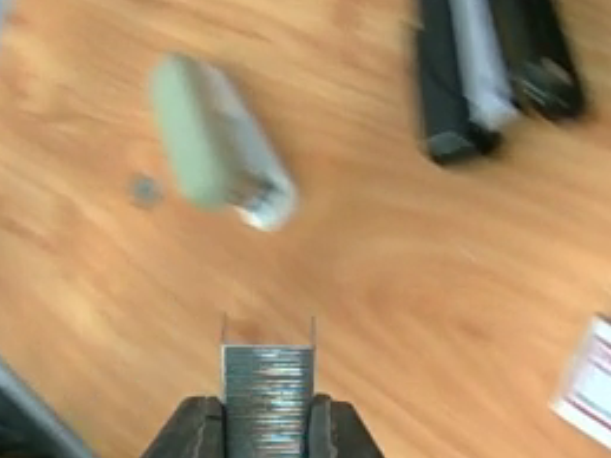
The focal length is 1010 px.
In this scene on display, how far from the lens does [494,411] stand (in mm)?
403

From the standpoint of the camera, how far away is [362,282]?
18.17 inches

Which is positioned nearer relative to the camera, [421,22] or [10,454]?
[421,22]

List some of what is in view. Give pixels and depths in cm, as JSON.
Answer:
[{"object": "staples", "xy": [267, 385], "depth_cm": 14.1}]

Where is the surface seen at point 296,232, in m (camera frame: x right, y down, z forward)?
(-0.005, 0.002, 0.494)

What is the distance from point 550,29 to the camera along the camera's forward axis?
405mm

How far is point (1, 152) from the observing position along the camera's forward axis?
696 millimetres

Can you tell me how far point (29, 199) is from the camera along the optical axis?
0.661 metres

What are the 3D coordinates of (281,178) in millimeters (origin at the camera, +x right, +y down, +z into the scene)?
(-12, -24, 496)

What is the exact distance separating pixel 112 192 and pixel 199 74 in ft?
0.376

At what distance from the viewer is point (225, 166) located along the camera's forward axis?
18.31 inches

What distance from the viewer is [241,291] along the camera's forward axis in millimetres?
513

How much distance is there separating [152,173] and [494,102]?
239 mm

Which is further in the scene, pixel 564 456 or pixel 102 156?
pixel 102 156

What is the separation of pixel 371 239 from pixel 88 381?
21.9 cm

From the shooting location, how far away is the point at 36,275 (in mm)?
642

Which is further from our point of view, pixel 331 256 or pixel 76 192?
pixel 76 192

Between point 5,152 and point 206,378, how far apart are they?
26.7cm
